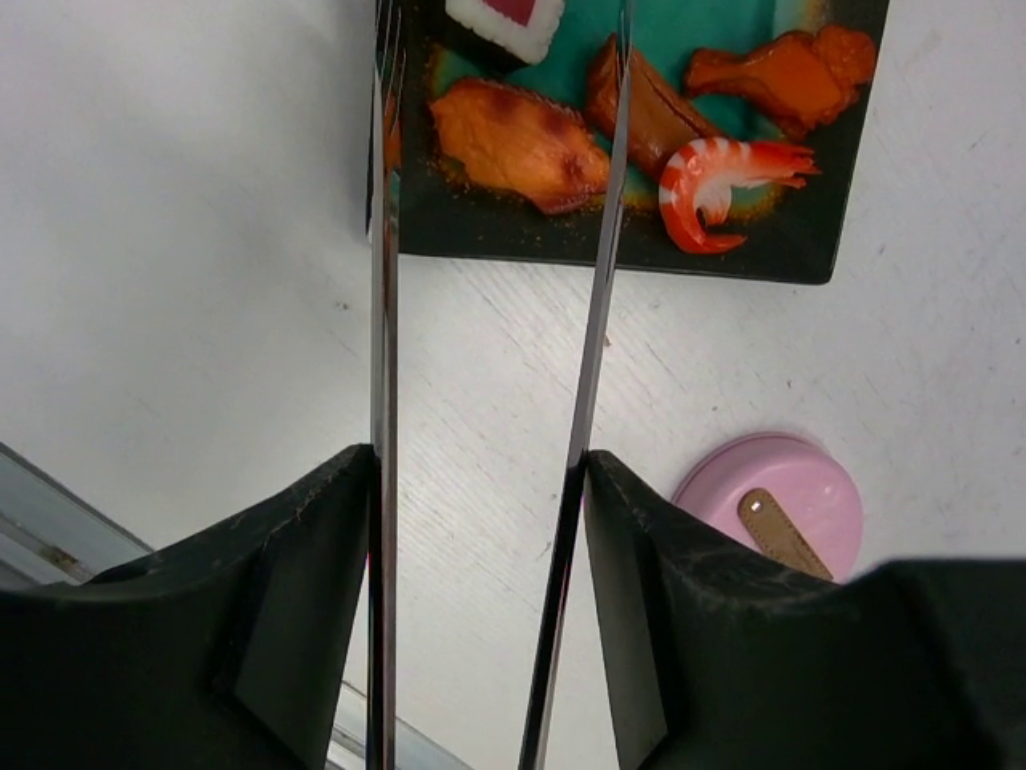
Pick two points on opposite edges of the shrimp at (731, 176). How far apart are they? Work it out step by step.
Real size ≈ 5.4 cm
Edges: (670, 234), (769, 141)
Apparent size = √((769 − 670)² + (234 − 141)²) = 136 px
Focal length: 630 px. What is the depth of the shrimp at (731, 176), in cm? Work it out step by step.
Depth = focal length × real size / apparent size = 630 × 5.4 / 136 = 25.0 cm
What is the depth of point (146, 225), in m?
0.242
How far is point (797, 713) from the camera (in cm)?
4.7
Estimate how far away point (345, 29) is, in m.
0.240
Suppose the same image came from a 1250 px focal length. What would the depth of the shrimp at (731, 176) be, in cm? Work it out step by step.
Depth = focal length × real size / apparent size = 1250 × 5.4 / 136 = 49.6 cm
